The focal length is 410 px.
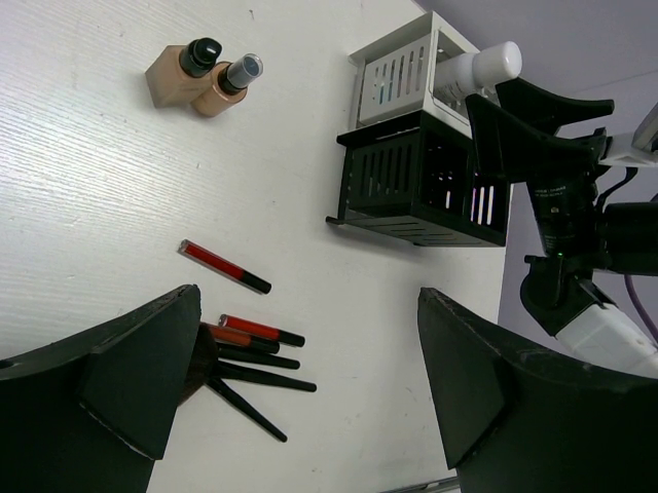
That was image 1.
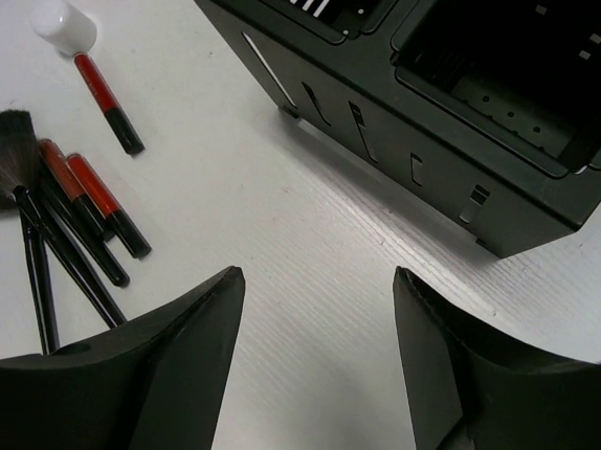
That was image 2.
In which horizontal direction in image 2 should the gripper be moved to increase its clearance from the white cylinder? right
